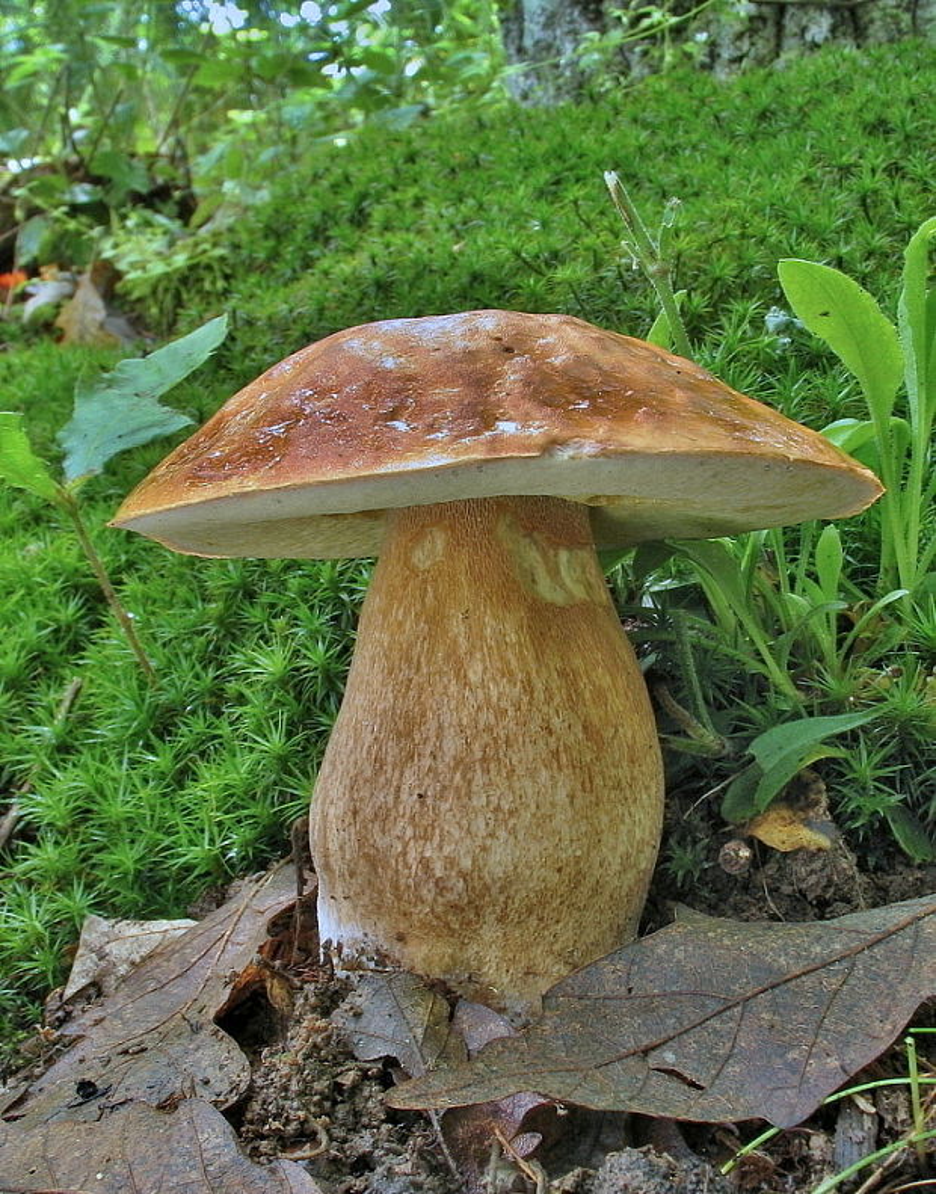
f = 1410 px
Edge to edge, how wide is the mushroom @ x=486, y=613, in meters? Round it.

0.12 meters.

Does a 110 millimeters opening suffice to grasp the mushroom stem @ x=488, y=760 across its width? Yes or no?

Yes.

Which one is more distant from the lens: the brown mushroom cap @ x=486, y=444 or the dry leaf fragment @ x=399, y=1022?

The dry leaf fragment.

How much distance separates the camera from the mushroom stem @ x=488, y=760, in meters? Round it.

0.23 meters.

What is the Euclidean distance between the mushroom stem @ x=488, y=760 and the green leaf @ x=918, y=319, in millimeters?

107 millimeters.

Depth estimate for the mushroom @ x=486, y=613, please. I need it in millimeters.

239 millimeters.

